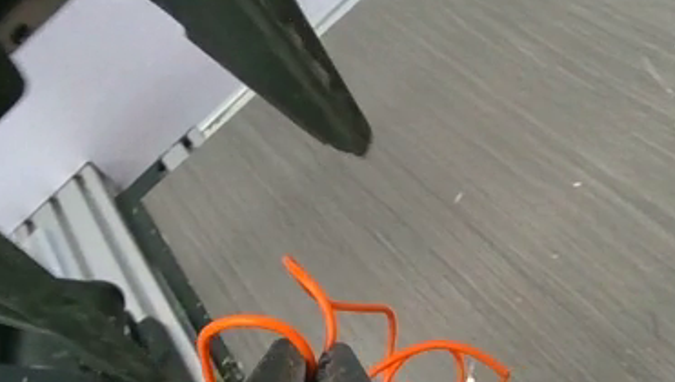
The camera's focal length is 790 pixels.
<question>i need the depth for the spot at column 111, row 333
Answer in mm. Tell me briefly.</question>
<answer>The spot at column 111, row 333 sits about 163 mm away.</answer>
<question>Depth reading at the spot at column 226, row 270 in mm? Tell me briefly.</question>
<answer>Maybe 535 mm.</answer>
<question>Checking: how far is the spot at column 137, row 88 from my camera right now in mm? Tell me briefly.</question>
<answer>679 mm, roughly.</answer>
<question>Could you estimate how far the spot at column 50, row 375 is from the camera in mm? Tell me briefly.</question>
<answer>Approximately 351 mm.</answer>
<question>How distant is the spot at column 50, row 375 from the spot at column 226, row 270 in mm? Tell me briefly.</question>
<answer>That's roughly 194 mm.</answer>
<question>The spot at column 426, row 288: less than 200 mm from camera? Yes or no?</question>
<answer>no</answer>
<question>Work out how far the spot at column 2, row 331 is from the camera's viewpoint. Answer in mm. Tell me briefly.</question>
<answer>Its depth is about 363 mm.</answer>
